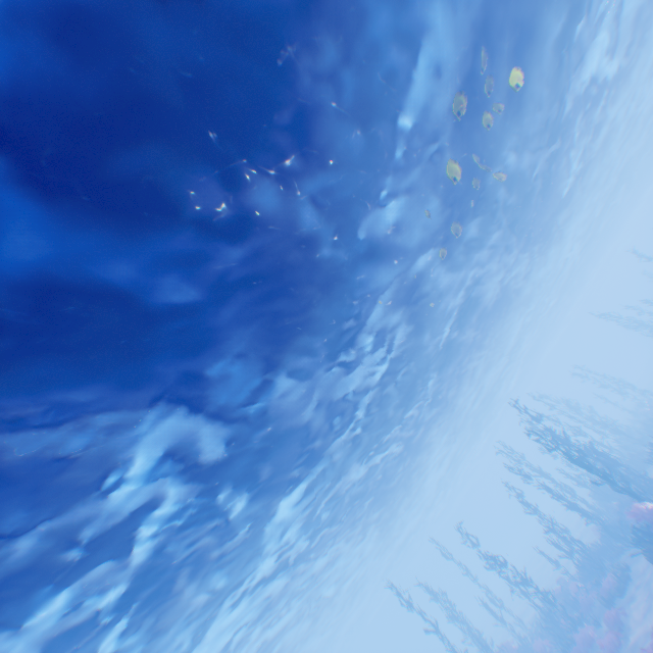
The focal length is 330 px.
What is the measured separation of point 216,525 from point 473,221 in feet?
54.7

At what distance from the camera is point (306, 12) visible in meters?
6.10

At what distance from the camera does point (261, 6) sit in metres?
5.57

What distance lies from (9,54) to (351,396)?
1355cm

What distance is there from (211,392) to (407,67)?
9874 millimetres

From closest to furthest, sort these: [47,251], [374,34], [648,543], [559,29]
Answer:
[47,251] → [374,34] → [559,29] → [648,543]

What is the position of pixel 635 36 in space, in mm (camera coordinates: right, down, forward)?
(17267, -16239, 18266)

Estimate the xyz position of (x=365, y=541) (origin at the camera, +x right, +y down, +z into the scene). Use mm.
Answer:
(3741, 20454, 31094)

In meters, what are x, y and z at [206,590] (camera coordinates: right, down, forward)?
(-5.09, 11.20, 13.87)

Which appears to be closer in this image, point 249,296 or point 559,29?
point 249,296

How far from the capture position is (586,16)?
44.1ft

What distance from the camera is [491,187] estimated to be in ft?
48.2

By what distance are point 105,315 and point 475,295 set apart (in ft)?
63.6

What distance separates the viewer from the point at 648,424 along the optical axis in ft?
87.5

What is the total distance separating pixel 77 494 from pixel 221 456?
3.80 meters

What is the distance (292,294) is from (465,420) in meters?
35.7

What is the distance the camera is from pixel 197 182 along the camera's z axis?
6.16 metres

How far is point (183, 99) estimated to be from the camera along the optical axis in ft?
17.8

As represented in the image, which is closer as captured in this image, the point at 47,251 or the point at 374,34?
the point at 47,251

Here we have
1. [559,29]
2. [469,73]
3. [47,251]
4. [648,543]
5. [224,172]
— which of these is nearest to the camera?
[47,251]

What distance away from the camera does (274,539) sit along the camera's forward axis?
1630 cm

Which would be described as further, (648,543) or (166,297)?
(648,543)

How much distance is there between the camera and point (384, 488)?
2655cm
